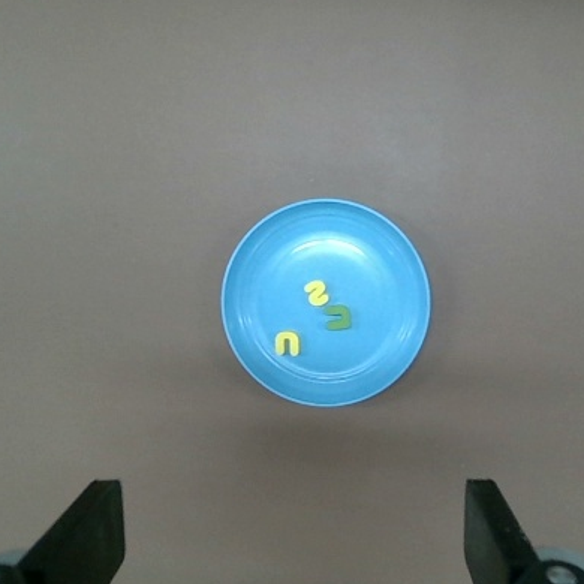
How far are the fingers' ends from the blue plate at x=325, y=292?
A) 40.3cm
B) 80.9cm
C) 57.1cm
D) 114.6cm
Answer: A
